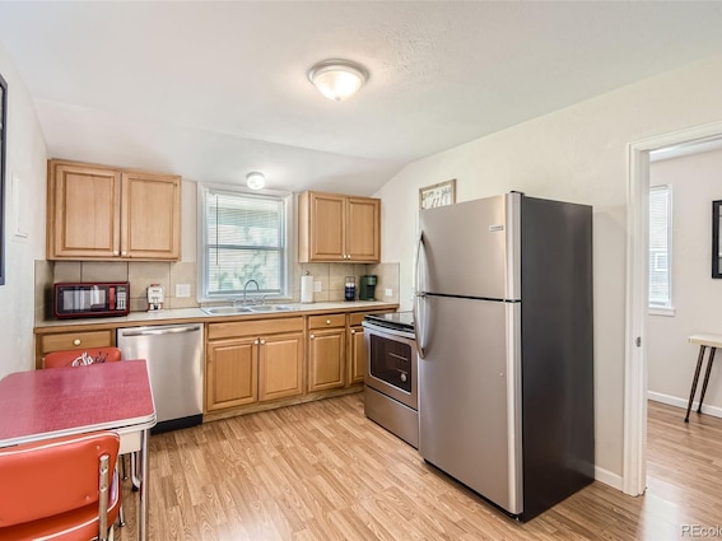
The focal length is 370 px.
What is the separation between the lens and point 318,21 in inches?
64.6

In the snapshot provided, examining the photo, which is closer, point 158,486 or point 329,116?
point 158,486

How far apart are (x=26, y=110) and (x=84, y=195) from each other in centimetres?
83

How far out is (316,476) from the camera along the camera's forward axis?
2.42m

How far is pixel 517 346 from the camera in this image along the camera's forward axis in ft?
6.56

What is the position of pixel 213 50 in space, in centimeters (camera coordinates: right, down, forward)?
(-74, -110, 185)

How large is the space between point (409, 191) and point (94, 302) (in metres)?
3.04

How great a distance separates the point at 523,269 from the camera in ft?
6.67

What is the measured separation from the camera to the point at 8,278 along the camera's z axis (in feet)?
6.28

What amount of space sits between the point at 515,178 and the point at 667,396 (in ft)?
9.17

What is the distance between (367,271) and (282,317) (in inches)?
58.4

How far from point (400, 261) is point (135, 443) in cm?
310

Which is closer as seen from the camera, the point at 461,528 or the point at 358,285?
the point at 461,528

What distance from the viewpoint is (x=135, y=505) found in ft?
6.87

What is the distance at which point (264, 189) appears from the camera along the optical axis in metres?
4.03

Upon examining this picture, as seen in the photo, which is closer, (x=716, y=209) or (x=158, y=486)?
(x=158, y=486)

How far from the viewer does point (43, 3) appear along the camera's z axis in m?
1.53

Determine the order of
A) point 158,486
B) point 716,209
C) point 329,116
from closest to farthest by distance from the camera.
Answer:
point 158,486, point 329,116, point 716,209

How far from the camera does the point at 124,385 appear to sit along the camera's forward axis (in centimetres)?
175

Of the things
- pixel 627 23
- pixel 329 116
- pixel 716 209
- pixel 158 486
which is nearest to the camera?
pixel 627 23

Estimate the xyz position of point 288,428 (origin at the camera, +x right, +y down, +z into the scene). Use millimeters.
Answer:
(-612, 1327, 3131)

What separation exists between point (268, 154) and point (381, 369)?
223 centimetres

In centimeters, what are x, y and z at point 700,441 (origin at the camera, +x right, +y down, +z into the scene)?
(261, 131, 292)
